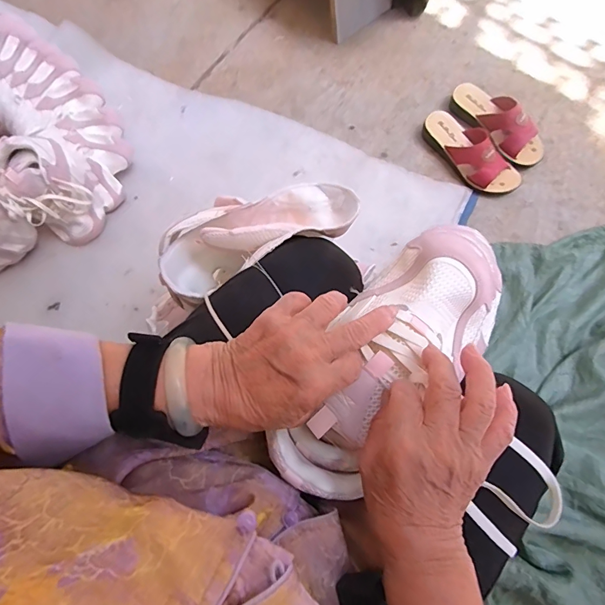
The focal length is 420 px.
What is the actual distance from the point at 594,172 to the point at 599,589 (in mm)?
781

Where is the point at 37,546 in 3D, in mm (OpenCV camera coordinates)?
(-119, 110, 186)

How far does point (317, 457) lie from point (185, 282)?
280 millimetres

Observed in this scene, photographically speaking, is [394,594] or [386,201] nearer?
[394,594]

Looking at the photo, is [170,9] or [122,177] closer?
[122,177]

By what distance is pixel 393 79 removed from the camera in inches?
36.94

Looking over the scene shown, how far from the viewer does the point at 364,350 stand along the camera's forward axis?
0.322m

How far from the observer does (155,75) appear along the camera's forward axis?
3.149ft

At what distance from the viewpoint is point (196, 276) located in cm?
53.7

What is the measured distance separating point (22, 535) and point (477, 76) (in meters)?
1.117

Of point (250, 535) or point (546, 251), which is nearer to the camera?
point (250, 535)

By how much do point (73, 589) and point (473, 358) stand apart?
24.5 centimetres

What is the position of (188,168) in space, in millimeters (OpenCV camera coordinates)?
(-248, -292, 903)

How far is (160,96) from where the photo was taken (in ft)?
3.060

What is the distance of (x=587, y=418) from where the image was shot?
735mm

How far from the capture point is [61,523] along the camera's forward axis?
0.200m

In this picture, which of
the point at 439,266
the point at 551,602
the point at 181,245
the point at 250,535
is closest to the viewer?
the point at 250,535

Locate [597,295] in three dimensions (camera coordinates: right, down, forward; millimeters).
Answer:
(557, -13, 785)

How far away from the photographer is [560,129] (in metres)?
0.903

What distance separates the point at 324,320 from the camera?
11.48 inches

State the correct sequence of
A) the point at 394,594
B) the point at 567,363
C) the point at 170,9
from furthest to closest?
the point at 170,9
the point at 567,363
the point at 394,594

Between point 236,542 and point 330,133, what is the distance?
0.863 metres

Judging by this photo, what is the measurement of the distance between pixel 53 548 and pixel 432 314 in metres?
0.278
